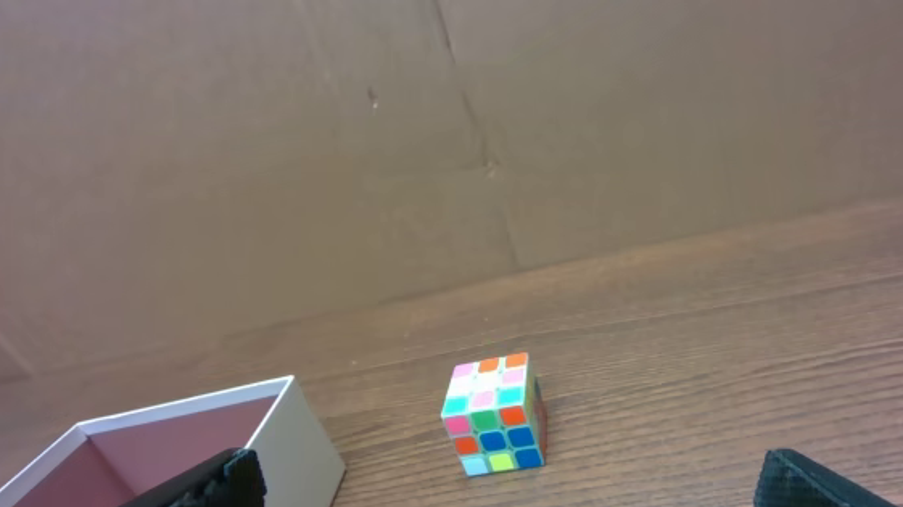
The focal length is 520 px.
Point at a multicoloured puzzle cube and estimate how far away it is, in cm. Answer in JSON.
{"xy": [494, 412], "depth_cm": 33.1}
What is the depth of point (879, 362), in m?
0.343
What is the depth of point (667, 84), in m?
0.524
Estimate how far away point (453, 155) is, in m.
0.586
